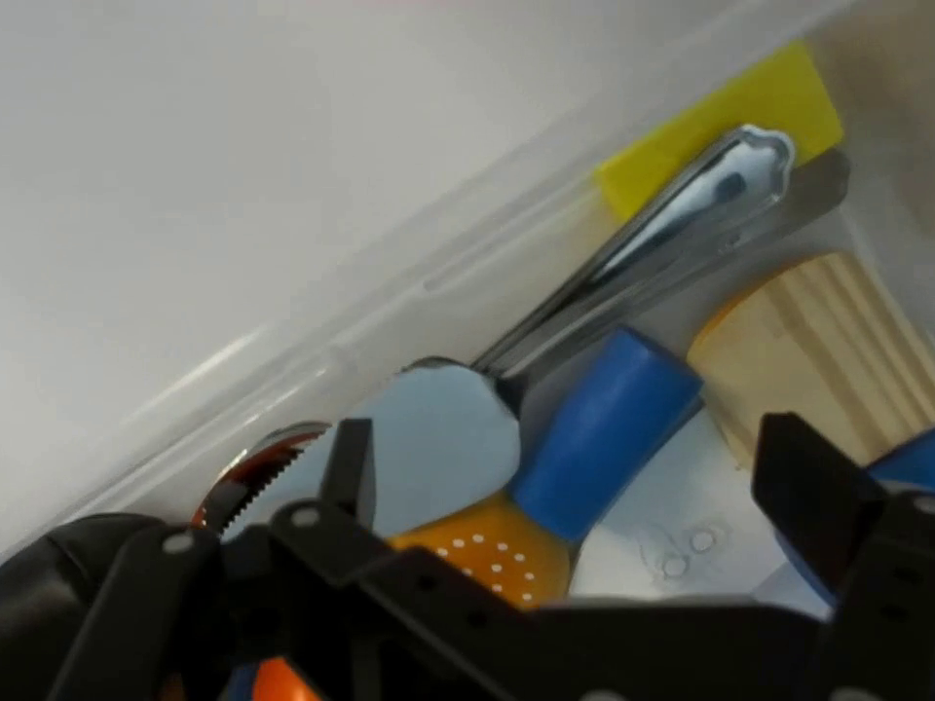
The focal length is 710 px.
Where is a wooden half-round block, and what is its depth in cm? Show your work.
Pixel: (826, 350)
Edge pixels: (719, 428), (907, 319)
Apparent span = √((907 - 719)² + (428 - 319)²) = 217 px
True span ≈ 6.6 cm
Distance = focal length · true span / apparent span = 710 · 6.6 / 217 = 21.6 cm
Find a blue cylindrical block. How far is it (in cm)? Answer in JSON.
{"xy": [607, 433], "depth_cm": 21.4}
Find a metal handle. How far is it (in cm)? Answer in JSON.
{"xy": [688, 209], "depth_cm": 20.1}
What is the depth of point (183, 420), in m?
0.23
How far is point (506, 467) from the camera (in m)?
0.22
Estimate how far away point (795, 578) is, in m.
0.26
